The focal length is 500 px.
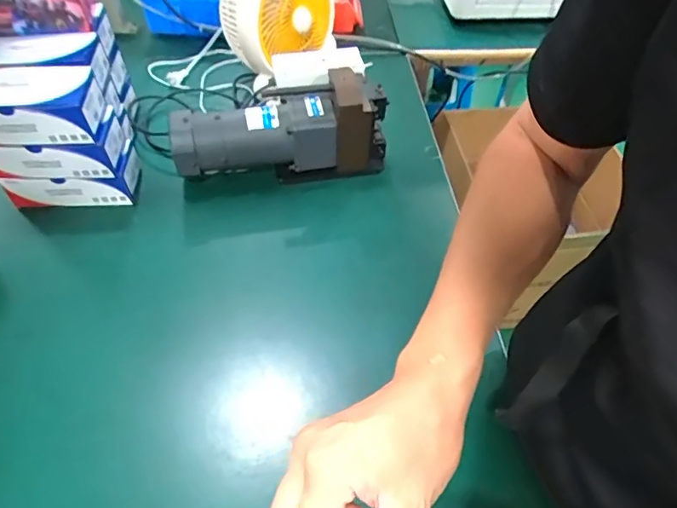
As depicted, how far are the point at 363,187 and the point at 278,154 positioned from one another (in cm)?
14.3

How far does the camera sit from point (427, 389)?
29.7 centimetres

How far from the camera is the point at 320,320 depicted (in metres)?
0.70

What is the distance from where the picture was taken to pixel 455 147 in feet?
3.86

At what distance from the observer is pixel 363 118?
720 mm

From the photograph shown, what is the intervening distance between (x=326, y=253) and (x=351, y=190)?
11.8 cm

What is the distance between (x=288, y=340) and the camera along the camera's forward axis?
687 millimetres

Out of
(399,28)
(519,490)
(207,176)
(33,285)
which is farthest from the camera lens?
(399,28)

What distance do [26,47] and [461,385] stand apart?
730 mm

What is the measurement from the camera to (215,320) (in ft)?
2.23

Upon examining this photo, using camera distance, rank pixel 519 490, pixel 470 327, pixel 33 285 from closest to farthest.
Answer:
pixel 470 327 → pixel 519 490 → pixel 33 285

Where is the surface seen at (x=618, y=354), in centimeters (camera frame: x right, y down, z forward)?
(19.3, 6.9, 33.9)

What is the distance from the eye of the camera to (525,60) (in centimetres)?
108.8

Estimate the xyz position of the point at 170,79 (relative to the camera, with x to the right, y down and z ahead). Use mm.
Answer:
(-312, -324, 948)

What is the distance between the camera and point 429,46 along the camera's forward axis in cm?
107.9

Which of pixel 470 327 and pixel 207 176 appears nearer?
pixel 470 327

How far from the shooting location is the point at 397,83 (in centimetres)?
111.9

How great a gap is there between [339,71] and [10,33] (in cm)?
44.8

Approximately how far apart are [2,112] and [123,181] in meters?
0.16

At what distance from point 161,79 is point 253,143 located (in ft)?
1.09

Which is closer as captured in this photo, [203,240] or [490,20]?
[203,240]

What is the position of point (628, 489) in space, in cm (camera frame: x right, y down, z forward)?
(20.5, 16.7, 34.7)

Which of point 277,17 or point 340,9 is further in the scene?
point 340,9
